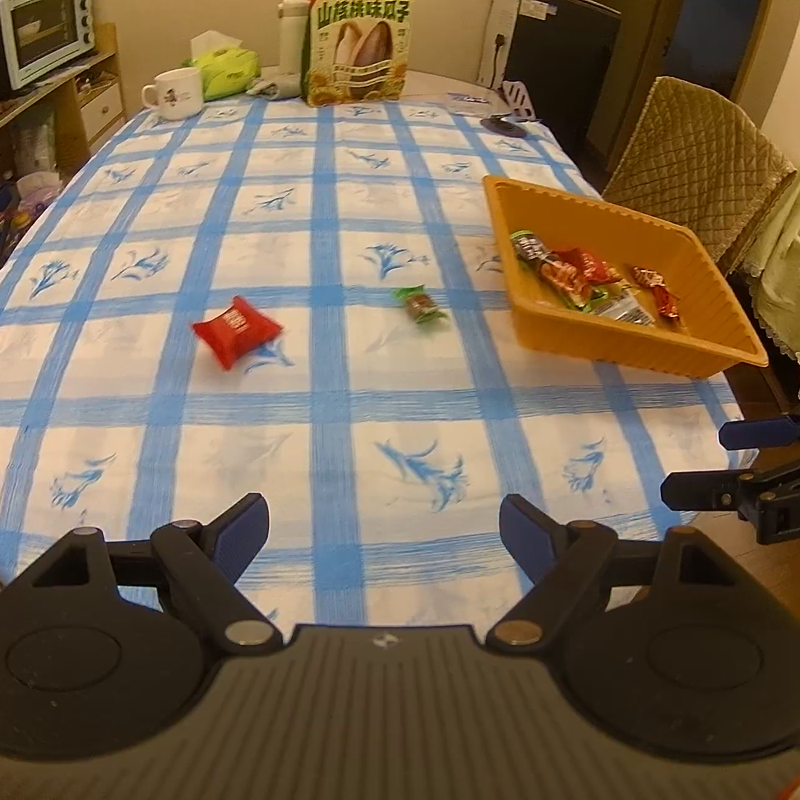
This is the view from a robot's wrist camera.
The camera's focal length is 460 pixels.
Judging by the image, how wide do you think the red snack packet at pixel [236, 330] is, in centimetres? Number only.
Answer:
3.9
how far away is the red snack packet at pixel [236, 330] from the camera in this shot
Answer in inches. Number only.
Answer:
12.6
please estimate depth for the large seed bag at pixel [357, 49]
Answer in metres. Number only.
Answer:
0.628
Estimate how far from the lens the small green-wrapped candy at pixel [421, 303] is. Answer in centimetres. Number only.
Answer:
37.4
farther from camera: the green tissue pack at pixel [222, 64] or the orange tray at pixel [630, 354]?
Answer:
green tissue pack
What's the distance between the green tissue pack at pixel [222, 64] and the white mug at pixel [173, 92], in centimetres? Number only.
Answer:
15.0
